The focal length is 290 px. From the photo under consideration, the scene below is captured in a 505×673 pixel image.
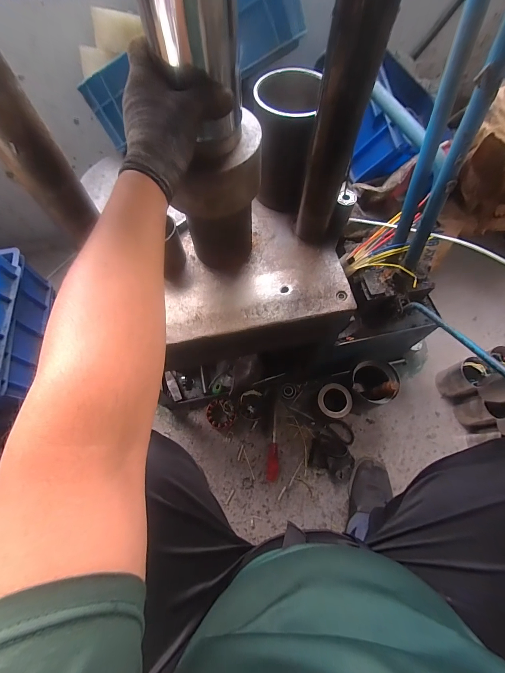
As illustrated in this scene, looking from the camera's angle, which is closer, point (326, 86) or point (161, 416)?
point (326, 86)

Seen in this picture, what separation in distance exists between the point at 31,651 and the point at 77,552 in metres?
0.036

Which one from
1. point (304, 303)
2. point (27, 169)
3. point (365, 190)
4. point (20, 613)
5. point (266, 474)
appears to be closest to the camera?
point (20, 613)

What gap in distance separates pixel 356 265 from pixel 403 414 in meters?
0.520

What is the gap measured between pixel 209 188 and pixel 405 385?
849 mm

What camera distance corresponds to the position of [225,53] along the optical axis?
296 mm

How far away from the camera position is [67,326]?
0.649 ft

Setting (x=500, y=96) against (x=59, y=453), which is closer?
(x=59, y=453)

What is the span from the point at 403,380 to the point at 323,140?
76.8 cm

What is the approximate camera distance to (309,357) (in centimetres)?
90.2

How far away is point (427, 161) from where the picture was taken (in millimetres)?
492

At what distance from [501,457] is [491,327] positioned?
819 mm

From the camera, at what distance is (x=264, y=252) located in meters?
0.576

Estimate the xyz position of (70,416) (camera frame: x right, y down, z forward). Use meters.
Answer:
(-0.106, 0.046, 0.170)

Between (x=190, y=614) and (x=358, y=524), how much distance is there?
0.468 meters

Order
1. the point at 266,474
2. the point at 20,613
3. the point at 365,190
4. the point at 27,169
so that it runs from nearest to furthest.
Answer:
1. the point at 20,613
2. the point at 27,169
3. the point at 365,190
4. the point at 266,474

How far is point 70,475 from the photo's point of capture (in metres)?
0.167

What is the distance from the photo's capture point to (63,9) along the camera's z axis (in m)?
0.664

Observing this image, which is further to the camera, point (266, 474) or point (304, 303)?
point (266, 474)

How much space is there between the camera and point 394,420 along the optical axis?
0.880 m

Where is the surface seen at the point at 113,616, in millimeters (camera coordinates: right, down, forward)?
(-73, 147, 154)

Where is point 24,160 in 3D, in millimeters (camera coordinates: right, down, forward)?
(-267, -206, 344)

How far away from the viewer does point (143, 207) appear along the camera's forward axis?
0.274 metres
